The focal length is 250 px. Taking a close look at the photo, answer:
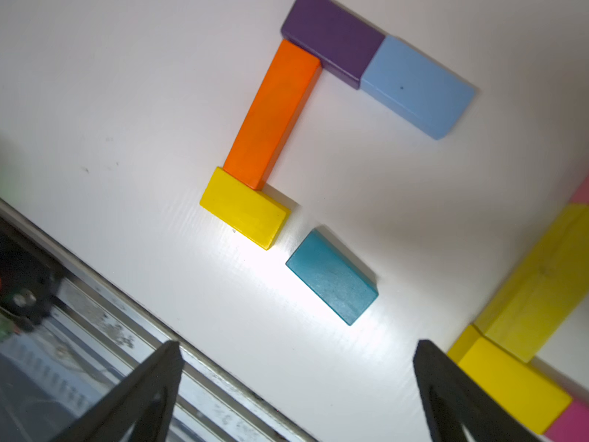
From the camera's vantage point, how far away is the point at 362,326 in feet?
0.600

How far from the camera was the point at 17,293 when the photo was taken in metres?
0.226

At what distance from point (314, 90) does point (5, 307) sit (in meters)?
0.331

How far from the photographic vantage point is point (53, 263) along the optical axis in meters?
0.225

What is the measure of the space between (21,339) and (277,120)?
318mm

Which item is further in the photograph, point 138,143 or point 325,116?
point 138,143

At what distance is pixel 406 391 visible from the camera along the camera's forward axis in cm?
18.2

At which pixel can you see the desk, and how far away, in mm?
(109, 96), 198 mm

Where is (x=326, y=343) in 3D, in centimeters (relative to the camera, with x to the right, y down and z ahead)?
(2.4, 8.6, 18.8)

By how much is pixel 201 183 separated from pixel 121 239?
3.41 inches

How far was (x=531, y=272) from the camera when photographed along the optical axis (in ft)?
0.486

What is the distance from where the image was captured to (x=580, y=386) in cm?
16.4

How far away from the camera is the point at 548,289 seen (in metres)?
0.145

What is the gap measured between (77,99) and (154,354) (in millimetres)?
225

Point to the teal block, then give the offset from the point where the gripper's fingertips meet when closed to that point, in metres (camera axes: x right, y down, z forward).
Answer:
(331, 277), offset (0.026, -0.014, 0.073)

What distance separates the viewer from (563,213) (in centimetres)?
14.9

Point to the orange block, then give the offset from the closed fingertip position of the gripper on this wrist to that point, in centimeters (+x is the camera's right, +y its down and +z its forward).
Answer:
(271, 114), offset (-1.5, -11.7, 7.1)

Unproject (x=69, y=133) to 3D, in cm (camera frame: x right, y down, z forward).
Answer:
(-19.2, -6.9, 20.8)

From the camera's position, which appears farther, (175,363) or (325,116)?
(325,116)

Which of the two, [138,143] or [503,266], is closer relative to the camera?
[503,266]
